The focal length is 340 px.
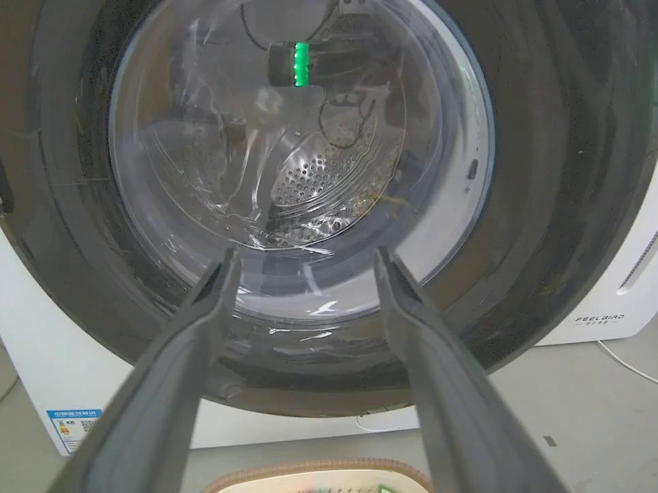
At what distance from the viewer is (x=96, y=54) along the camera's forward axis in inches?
9.29

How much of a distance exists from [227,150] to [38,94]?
15.1 cm

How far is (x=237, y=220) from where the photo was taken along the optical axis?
36.5cm

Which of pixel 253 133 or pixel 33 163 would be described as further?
pixel 253 133

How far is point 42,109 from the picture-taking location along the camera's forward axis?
233mm

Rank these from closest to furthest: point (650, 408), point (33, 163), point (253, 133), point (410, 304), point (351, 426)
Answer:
1. point (410, 304)
2. point (33, 163)
3. point (253, 133)
4. point (351, 426)
5. point (650, 408)

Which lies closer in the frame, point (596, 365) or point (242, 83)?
point (242, 83)

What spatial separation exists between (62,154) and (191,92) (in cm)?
11.8

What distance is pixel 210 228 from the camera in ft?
1.170

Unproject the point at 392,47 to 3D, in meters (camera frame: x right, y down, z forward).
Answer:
(0.056, -0.179, 0.297)

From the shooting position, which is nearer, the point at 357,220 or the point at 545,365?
the point at 357,220

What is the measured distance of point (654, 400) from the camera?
2.419ft

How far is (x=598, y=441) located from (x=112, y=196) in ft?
2.934

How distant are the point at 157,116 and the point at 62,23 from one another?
0.093m

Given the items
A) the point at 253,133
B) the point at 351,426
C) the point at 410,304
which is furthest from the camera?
the point at 351,426

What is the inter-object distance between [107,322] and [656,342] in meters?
1.264

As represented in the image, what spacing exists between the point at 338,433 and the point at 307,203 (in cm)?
39.4

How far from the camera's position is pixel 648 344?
2.938ft

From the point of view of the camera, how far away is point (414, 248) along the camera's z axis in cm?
39.8

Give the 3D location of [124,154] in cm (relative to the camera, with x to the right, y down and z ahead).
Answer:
(-18.6, -8.4, 29.2)

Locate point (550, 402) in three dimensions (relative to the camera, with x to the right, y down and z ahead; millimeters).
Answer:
(459, 326, 711)

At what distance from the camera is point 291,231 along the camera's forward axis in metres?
0.386

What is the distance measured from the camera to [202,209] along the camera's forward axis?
13.66 inches
